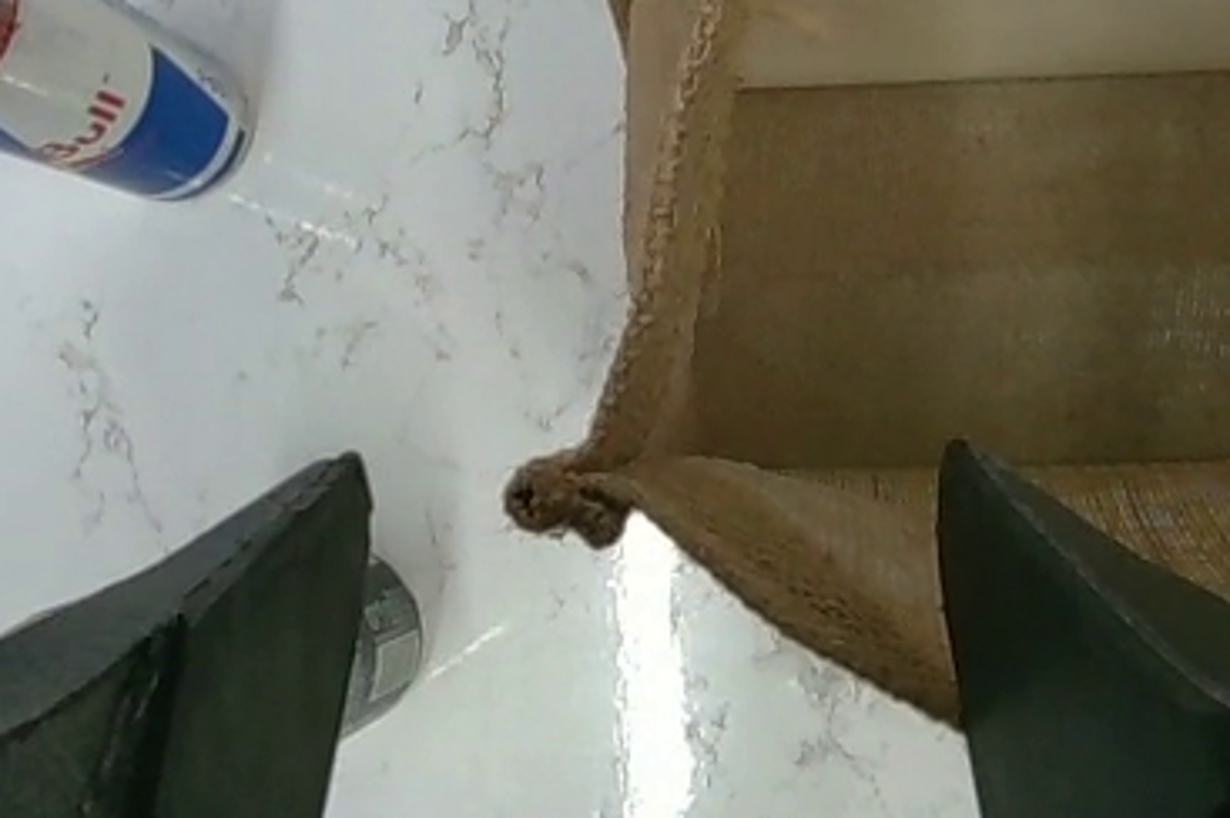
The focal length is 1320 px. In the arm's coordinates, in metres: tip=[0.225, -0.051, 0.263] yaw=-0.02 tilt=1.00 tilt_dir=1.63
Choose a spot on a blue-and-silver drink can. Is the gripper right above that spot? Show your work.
Blue-and-silver drink can: at (25, 51)
Spot straight below the gripper: (648, 487)
Error right in the image ≈ -0.167 m
Error up in the image ≈ 0.103 m
Image right, in the arm's axes = (cos(yaw), sin(yaw)) = (cos(-0.02), sin(-0.02)) = (1.000, -0.020)
Image up, in the arm's axes = (-sin(yaw), cos(yaw)) = (0.020, 1.000)
Move = error right * image right + error up * image up = -0.167 * (1.000, -0.020) + 0.103 * (0.020, 1.000) = (-0.165, 0.106) m
Goal = tip + move = (0.225, -0.051) + (-0.165, 0.106) = (0.060, 0.055) m
Length of the move = sqrt((-0.165)^2 + 0.106^2) = 0.196 m
Lined up (within 0.02 m)? 0.196 >= 0.02, so no
